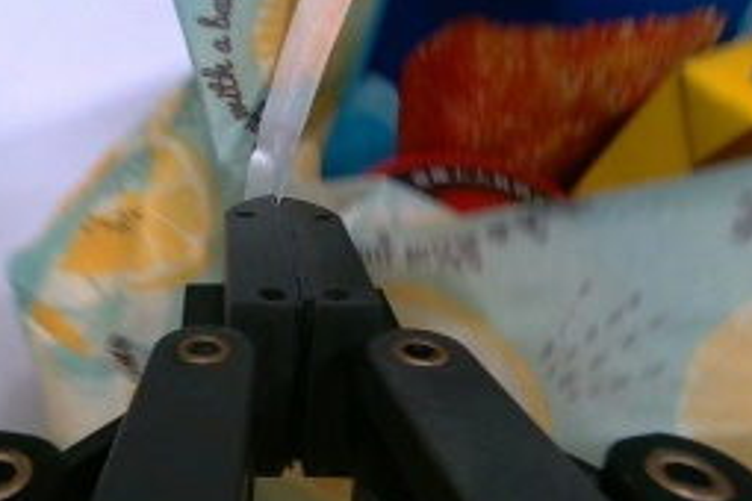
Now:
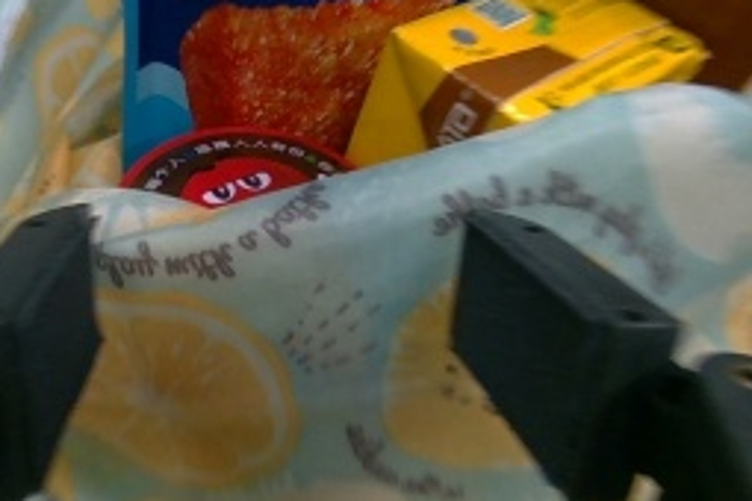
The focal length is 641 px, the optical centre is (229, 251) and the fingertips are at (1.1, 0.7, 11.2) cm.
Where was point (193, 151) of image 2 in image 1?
[410, 181]
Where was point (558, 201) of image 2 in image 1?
out of view
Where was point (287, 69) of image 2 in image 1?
[524, 96]
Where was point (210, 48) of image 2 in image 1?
[442, 65]
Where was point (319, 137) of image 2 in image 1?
[532, 174]
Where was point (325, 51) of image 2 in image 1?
[572, 79]
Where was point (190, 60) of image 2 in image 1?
[412, 76]
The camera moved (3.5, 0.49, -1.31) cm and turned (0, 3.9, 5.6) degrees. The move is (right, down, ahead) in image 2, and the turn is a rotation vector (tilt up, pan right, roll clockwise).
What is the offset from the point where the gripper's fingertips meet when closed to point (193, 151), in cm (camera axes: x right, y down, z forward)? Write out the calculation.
Same point in image 1: (410, 181)
Lens distortion: small
With the camera's turn undone = (410, 181) rotated by (0, -3.9, -5.6) degrees = (356, 167)
Parallax in x = 356 - 193 = 163 px
Pixels from centre = 356 - 229 = 127 px
Depth = (focal length × move right - pixels from centre × move ahead) / parallax = (641 × 3.5 - 127 × (-1.31)) / 163 = (2243.5 - (-166.37)) / 163 = 2409.87 / 163 = 14.8 cm
Right of the camera = (x - centre x) × depth / focal length = (193 - 229) × 14.8 / 641 = -0.8 cm
Down from the camera = (y - centre y) × depth / focal length = (151 - 251) × 14.8 / 641 = -2.3 cm
From the fingertips = (right, down, depth) - fingertips = (-0.8, -2.3, 14.8) - (1.1, 0.7, 11.2) = (-1.9, -3.0, 3.6) cm
Between the fingers? no
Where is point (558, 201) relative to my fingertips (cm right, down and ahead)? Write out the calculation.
Same point in image 1: out of view, so can't triangulate
Estimated depth ≈ 10.0 cm
Right of the camera = (x - centre x) × depth / focal length = (558 - 229) × 10.0 / 641 = 5.1 cm
Down from the camera = (y - centre y) × depth / focal length = (201 - 251) × 10.0 / 641 = -0.8 cm
From the fingertips = (right, down, depth) - fingertips = (5.1, -0.8, 10.0) - (1.1, 0.7, 11.2) = (4.0, -1.5, -1.2) cm
Between the fingers? maybe
